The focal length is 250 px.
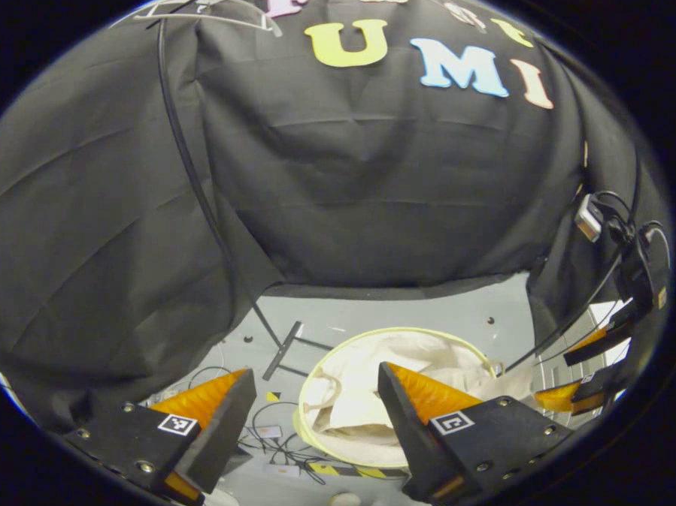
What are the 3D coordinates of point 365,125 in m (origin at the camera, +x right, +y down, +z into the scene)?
(0.106, -0.489, 0.709)

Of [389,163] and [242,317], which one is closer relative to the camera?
[389,163]

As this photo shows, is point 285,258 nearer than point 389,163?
No

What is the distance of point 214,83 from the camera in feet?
2.05

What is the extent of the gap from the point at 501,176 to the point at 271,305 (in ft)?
4.20

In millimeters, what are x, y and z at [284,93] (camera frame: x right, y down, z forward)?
(-170, -645, 659)

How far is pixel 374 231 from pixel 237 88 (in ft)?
2.82

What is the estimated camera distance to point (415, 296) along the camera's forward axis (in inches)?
43.92

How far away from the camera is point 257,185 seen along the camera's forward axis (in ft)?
3.02

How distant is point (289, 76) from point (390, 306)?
1182mm

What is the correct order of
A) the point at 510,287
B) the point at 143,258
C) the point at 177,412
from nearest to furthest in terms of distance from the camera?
the point at 177,412
the point at 143,258
the point at 510,287

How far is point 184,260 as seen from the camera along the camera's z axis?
829mm

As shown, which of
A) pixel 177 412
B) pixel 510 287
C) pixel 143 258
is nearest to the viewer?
pixel 177 412

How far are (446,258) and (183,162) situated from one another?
1050 millimetres

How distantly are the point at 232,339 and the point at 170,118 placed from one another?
3.768ft

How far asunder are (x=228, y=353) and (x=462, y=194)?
1328 millimetres

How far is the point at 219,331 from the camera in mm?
1068

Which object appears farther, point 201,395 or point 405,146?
point 405,146

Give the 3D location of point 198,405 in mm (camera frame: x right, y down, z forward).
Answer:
(-72, 94, 87)

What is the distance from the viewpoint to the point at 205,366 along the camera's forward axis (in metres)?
0.95

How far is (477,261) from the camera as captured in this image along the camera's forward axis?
101.4 cm

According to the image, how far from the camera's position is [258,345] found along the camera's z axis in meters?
1.05

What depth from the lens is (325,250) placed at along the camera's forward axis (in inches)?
43.11
